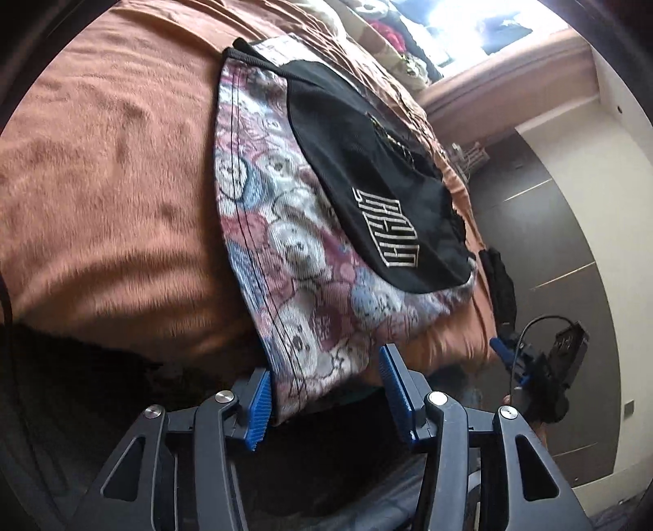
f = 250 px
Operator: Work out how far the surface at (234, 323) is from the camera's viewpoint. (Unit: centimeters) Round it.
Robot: Close to 10 cm.
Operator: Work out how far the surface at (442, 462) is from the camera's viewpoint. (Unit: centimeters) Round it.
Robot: Close to 5 cm.
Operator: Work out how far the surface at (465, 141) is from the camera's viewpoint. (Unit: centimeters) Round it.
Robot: Close to 160 cm.
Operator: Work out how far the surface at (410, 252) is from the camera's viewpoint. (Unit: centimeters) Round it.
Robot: Close to 24 cm.
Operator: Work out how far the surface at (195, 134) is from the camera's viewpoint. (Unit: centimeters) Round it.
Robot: Close to 12 cm.
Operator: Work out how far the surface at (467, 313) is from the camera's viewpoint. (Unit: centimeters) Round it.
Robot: Close to 37 cm.
